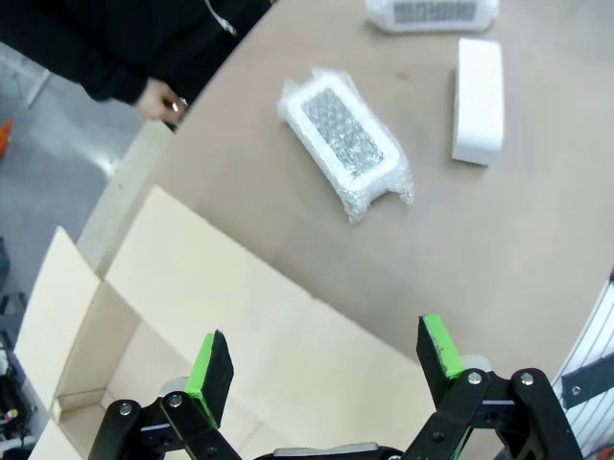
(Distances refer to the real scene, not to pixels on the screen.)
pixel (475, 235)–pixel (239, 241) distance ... 11 inches
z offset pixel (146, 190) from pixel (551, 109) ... 5 inches
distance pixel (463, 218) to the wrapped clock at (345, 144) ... 6 inches
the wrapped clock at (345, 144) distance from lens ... 14 inches
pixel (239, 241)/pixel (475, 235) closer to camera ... pixel (475, 235)
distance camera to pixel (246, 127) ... 17 inches
